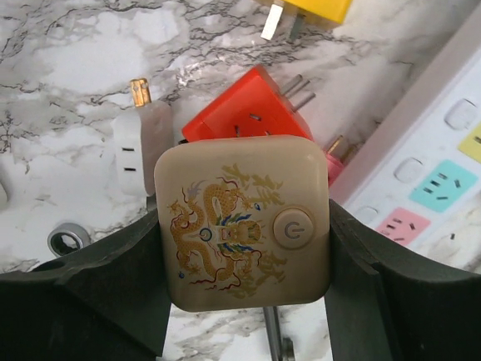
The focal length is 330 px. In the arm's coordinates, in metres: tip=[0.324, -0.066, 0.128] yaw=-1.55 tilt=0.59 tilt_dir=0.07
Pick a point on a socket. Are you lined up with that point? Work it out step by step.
Socket: pixel (466, 127)
Spot straight below the gripper: (254, 205)
Offset right in the image ~ 0.117 m
Offset up in the image ~ 0.029 m
Image right, in the arm's axes = (cos(yaw), sin(yaw)) = (cos(-1.55), sin(-1.55)) = (0.021, -1.000)
Image up, in the arm's axes = (-sin(yaw), cos(yaw)) = (1.000, 0.021)
Move = offset right * image right + offset up * image up = 0.117 * (0.021, -1.000) + 0.029 * (1.000, 0.021) = (0.031, -0.116) m
New position = tip + move = (0.324, -0.066) + (0.031, -0.116) = (0.355, -0.182) m
Length of the move = sqrt(0.031**2 + (-0.116)**2) = 0.120 m
Lined up (within 0.02 m)? 0.120 >= 0.02, so no
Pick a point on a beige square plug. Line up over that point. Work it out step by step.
Beige square plug: pixel (241, 211)
Spot straight below the gripper: (254, 205)
Offset right in the image ~ -0.001 m
Offset up in the image ~ 0.016 m
Image right, in the arm's axes = (cos(yaw), sin(yaw)) = (cos(-1.55), sin(-1.55)) = (0.021, -1.000)
Image up, in the arm's axes = (-sin(yaw), cos(yaw)) = (1.000, 0.021)
Move = offset right * image right + offset up * image up = -0.001 * (0.021, -1.000) + 0.016 * (1.000, 0.021) = (0.016, 0.001) m
New position = tip + move = (0.324, -0.066) + (0.016, 0.001) = (0.340, -0.065) m
Length of the move = sqrt(0.016**2 + 0.001**2) = 0.016 m
Lined up already (within 0.02 m)? 0.016 < 0.02, so yes
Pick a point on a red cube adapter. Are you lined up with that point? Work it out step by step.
Red cube adapter: pixel (250, 115)
Spot straight below the gripper: (254, 205)
Offset right in the image ~ -0.006 m
Offset up in the image ~ 0.034 m
Image right, in the arm's axes = (cos(yaw), sin(yaw)) = (cos(-1.55), sin(-1.55)) = (0.021, -1.000)
Image up, in the arm's axes = (-sin(yaw), cos(yaw)) = (1.000, 0.021)
Move = offset right * image right + offset up * image up = -0.006 * (0.021, -1.000) + 0.034 * (1.000, 0.021) = (0.034, 0.007) m
New position = tip + move = (0.324, -0.066) + (0.034, 0.007) = (0.358, -0.059) m
Length of the move = sqrt(0.034**2 + 0.007**2) = 0.035 m
Lined up (within 0.02 m)? 0.035 >= 0.02, so no
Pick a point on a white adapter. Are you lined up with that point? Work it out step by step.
White adapter: pixel (137, 144)
Spot straight below the gripper: (254, 205)
Offset right in the image ~ -0.073 m
Offset up in the image ~ 0.017 m
Image right, in the arm's axes = (cos(yaw), sin(yaw)) = (cos(-1.55), sin(-1.55)) = (0.021, -1.000)
Image up, in the arm's axes = (-sin(yaw), cos(yaw)) = (1.000, 0.021)
Move = offset right * image right + offset up * image up = -0.073 * (0.021, -1.000) + 0.017 * (1.000, 0.021) = (0.015, 0.073) m
New position = tip + move = (0.324, -0.066) + (0.015, 0.073) = (0.339, 0.007) m
Length of the move = sqrt(0.015**2 + 0.073**2) = 0.075 m
Lined up (within 0.02 m)? 0.075 >= 0.02, so no
